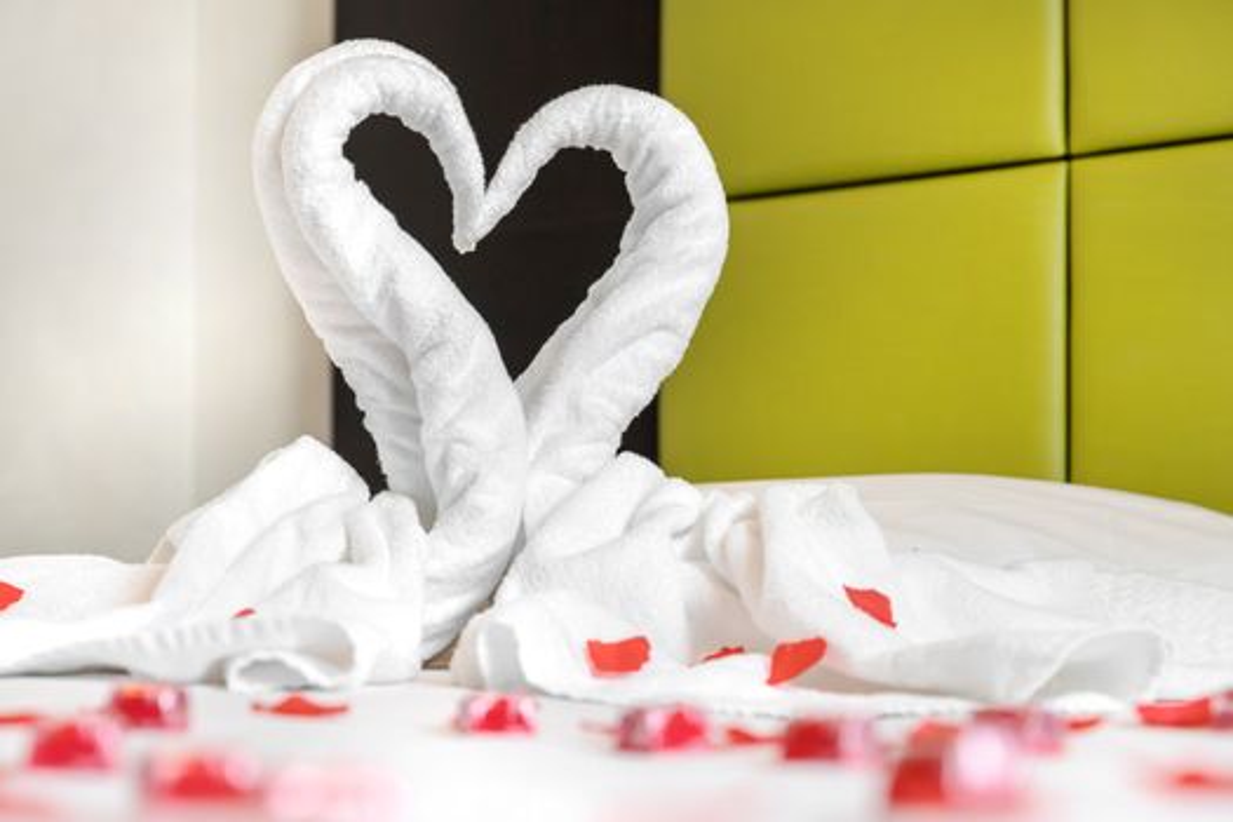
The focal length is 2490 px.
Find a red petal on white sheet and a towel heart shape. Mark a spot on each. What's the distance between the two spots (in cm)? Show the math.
Red petal on white sheet: pixel (301, 708), depth: about 128.7 cm
Towel heart shape: pixel (442, 337), depth: about 161.0 cm
Difference across the image: about 20.8 cm
Depth difference = 161.0 - 128.7 = 32.3 cm
Distance = sqrt(difference across the image^2 + depth difference^2) = sqrt(20.8^2 + 32.3^2) = 38.4 cm
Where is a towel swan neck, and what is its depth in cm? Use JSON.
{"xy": [398, 311], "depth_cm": 162.0}
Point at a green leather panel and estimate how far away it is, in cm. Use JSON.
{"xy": [881, 334], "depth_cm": 230.8}
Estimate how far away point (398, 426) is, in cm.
167.4
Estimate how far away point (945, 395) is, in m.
2.263
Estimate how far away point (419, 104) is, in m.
1.685
